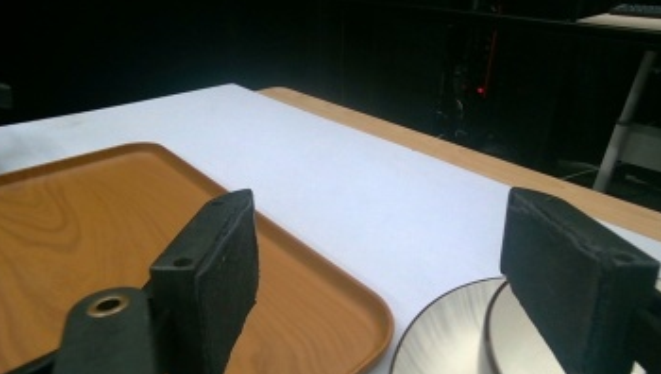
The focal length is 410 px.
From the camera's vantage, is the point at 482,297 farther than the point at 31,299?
No

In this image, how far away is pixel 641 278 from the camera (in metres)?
0.06

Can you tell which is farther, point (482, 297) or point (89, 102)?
point (89, 102)

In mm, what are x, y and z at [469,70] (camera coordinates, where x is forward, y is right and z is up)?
(2002, 684, 572)

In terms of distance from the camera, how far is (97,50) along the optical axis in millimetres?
1009

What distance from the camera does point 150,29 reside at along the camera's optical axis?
1084mm

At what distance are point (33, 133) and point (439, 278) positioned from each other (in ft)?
1.73

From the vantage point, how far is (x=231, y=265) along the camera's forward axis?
0.265ft

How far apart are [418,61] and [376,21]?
21.7 cm

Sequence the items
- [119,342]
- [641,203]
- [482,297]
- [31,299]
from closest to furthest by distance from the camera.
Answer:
[119,342], [482,297], [31,299], [641,203]

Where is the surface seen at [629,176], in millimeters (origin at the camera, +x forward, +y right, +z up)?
(1717, 1290, 45)

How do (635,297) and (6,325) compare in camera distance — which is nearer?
(635,297)

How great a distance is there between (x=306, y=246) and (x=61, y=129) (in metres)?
0.42

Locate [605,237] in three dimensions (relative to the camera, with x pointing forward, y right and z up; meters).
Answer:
(0.072, 0.050, -0.009)

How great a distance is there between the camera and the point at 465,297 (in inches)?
9.16

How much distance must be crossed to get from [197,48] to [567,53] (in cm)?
130.2

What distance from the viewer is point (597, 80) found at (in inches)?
66.77

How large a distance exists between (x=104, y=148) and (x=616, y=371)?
52.9 cm

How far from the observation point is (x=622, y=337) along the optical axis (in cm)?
6.6

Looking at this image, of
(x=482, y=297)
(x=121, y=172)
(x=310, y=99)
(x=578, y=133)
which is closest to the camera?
(x=482, y=297)

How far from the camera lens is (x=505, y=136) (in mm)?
1937

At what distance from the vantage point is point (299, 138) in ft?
1.70

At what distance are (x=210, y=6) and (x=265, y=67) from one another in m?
0.27
